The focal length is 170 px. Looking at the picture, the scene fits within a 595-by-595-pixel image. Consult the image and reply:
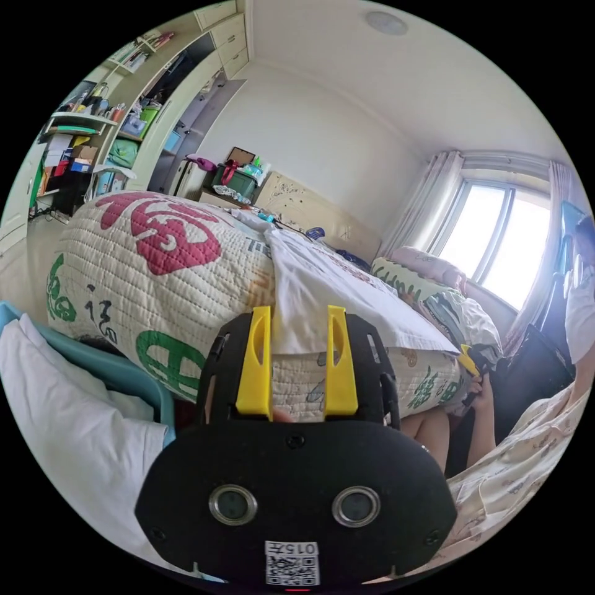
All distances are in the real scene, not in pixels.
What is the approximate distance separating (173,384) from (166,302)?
0.214 m

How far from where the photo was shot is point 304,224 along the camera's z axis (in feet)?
14.499

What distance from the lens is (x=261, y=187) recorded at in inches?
152.89

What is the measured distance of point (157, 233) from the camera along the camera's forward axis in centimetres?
30.7

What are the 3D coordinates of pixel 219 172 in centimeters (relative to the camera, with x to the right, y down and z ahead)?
(-182.3, -300.6, 308.9)

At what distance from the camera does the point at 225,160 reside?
331.1cm

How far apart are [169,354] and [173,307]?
0.367 feet

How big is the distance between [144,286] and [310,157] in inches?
208.08

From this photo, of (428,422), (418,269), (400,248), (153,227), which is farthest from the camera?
(400,248)

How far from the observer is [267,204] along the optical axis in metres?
4.014

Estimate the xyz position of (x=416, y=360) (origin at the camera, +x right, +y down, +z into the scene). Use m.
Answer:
(0.450, 0.217, 0.564)

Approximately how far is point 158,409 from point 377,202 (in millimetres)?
6158

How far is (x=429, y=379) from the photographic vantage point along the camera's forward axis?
2.075 feet

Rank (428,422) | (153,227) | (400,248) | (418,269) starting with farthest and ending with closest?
(400,248)
(418,269)
(428,422)
(153,227)

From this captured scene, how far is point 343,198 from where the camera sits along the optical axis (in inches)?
173.65

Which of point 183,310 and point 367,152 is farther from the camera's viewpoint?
point 367,152

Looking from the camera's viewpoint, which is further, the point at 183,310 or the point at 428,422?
the point at 428,422

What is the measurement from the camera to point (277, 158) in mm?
3657

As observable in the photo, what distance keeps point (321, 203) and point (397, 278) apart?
304.9 centimetres

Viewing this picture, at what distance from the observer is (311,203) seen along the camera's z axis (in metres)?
4.283

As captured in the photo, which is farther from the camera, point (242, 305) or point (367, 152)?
point (367, 152)

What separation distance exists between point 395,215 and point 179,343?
6.144 meters

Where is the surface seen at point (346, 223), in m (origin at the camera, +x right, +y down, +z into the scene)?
(1.394, -2.347, 4.695)
